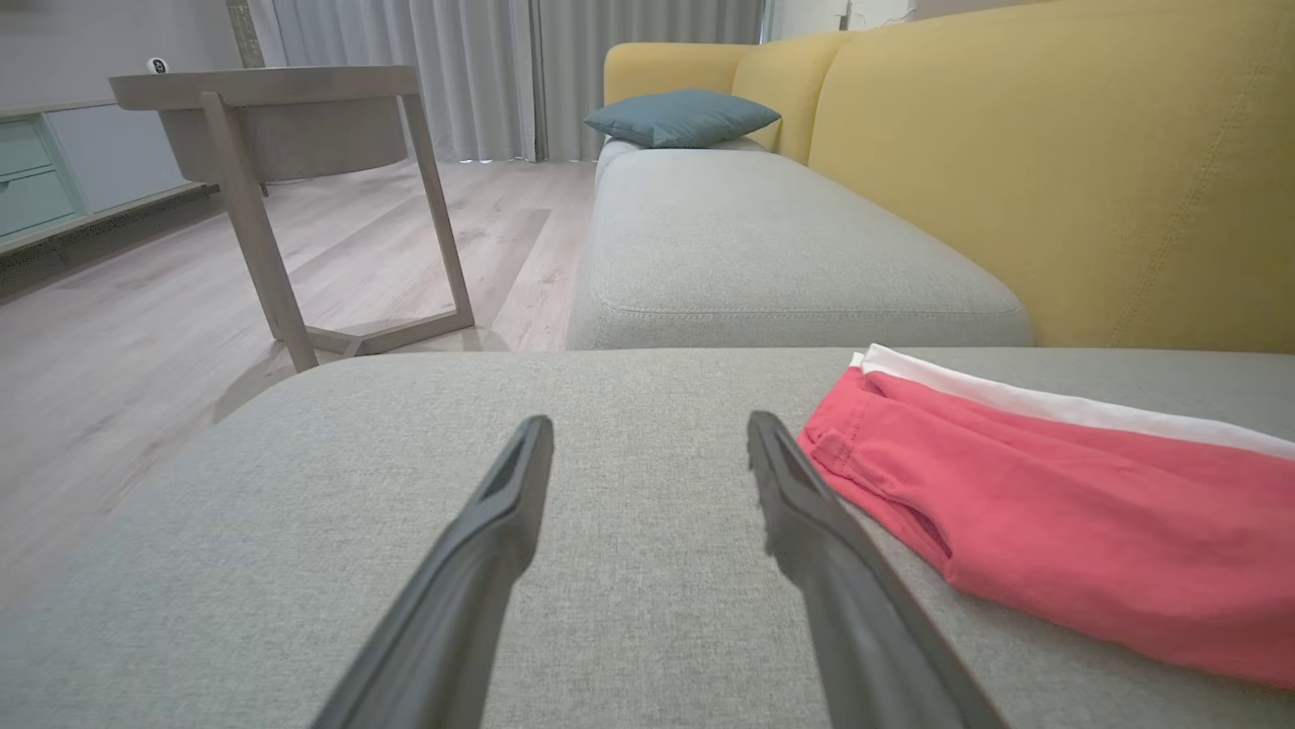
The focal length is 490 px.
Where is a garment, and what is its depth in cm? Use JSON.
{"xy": [1117, 530], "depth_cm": 17.4}
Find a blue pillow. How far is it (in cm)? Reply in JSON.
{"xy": [690, 117], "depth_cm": 148.7}
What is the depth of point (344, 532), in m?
0.23
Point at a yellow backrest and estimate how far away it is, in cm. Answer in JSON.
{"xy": [1067, 130], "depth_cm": 57.5}
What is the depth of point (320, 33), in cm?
298.3
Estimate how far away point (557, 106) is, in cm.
327.0
